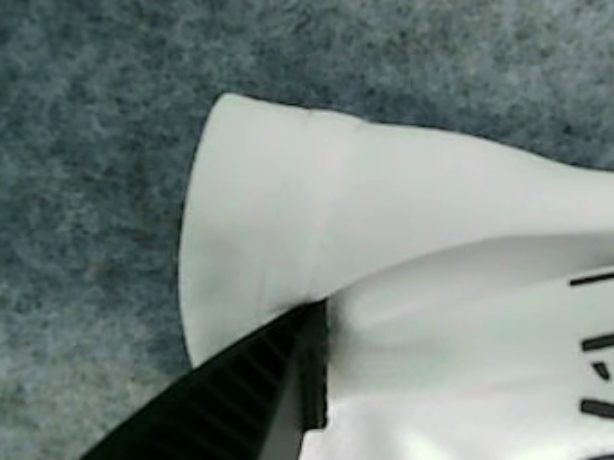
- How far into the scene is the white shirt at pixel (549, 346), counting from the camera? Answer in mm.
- 112mm
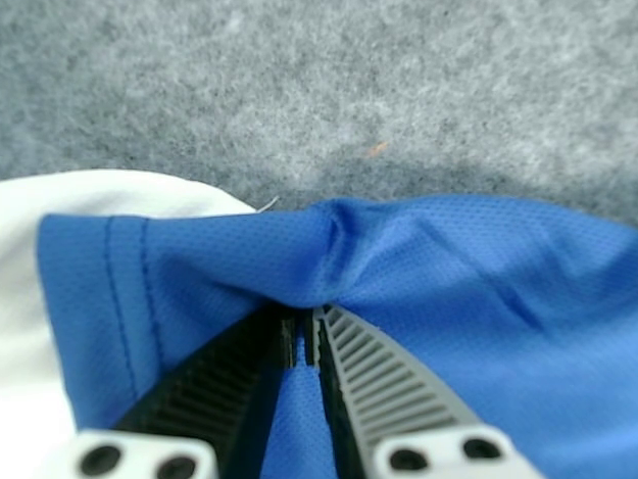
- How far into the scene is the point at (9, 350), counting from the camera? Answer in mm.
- 120mm
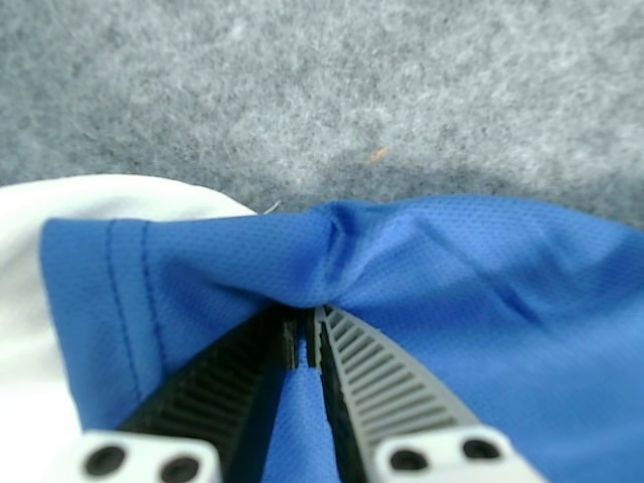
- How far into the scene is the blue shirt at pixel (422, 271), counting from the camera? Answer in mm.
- 115mm
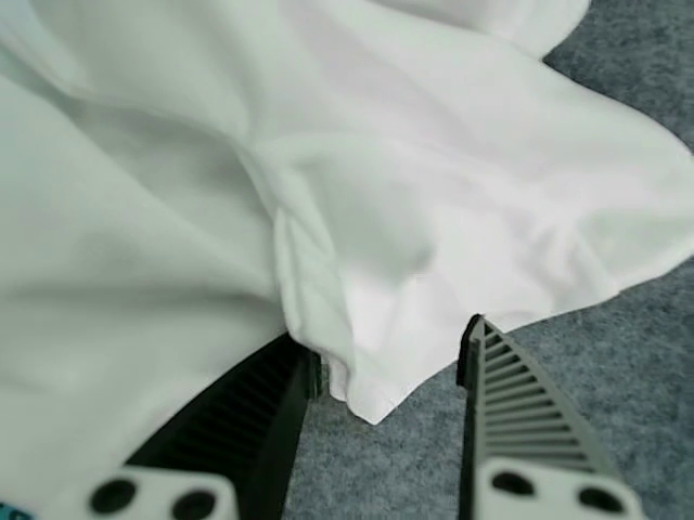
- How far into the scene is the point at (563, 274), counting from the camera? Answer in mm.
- 168mm
